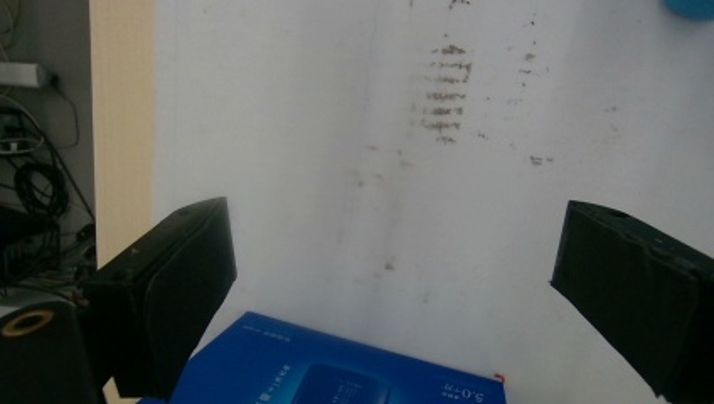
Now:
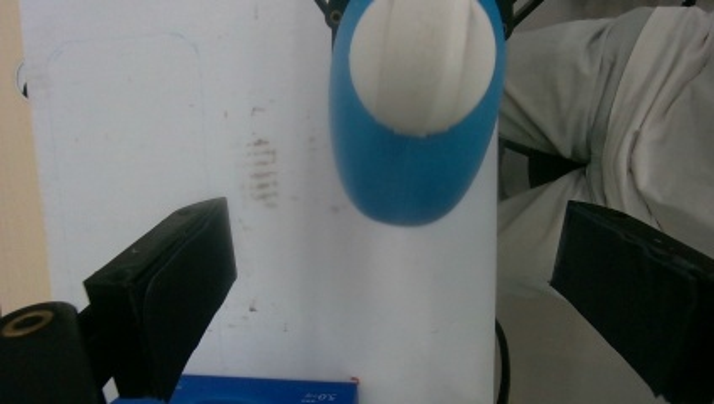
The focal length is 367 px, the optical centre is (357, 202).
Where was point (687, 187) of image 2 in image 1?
out of view
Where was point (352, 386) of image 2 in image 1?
[498, 385]
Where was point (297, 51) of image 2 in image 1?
out of view
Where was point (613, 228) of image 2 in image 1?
on the gripper
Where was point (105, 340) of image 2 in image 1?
on the gripper
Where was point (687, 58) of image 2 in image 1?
out of view
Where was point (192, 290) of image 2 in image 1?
on the gripper
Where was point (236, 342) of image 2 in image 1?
[360, 301]
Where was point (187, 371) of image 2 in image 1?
[294, 320]
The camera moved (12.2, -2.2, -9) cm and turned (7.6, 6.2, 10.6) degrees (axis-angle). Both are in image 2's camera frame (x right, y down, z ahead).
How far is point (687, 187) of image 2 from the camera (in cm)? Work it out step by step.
In image 1: out of view, so can't triangulate
Depth by eye ≈ 38.9 cm
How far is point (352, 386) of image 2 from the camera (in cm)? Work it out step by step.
In image 1: (498, 385)
Lens distortion: small
Corrected for the turn = (498, 385) rotated by (-7.6, -6.2, -10.6) degrees = (499, 413)
Shift in x = 499 - 352 = 147 px
Pixels from centre = 499 - 357 = 142 px
Depth = (focal length · move right - pixels from centre · move ahead) / shift = (367 · 12.2 - 142 · (-9)) / 147 = (4477.4 - (-1278)) / 147 = 5755.4 / 147 = 39.2 cm
